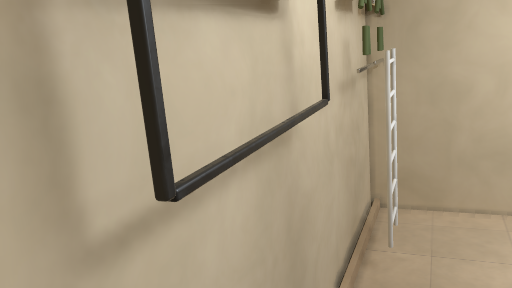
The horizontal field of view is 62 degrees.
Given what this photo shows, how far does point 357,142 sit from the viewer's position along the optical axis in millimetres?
3101

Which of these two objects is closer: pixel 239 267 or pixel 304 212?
pixel 239 267

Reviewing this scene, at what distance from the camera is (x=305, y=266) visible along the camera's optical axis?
1.913 metres

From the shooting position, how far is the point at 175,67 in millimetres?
964

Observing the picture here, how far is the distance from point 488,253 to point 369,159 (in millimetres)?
1164

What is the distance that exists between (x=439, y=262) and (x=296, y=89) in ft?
5.558

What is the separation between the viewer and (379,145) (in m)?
3.573

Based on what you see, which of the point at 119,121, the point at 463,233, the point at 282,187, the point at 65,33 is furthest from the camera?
the point at 463,233

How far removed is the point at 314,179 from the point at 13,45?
1.599 metres

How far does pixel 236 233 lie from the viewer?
4.131ft

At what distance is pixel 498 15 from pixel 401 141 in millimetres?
1133

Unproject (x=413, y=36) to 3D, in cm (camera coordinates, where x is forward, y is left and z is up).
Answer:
(327.9, -120.4, 82.2)

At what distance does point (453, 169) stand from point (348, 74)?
131.4 cm

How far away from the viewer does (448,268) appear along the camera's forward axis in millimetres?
2651

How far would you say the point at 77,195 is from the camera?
0.705 meters

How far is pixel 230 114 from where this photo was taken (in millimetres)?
1218

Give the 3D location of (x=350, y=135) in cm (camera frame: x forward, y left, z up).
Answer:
(285.6, -62.9, 5.7)

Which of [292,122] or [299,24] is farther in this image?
[299,24]

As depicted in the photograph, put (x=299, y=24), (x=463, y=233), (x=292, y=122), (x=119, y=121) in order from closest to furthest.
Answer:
(x=119, y=121) → (x=292, y=122) → (x=299, y=24) → (x=463, y=233)

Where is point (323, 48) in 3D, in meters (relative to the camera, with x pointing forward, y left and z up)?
(1.610, -0.253, 0.358)

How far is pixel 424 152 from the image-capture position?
3.447 m

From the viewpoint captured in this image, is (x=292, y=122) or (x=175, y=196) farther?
(x=292, y=122)

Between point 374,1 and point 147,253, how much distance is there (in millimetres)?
2559
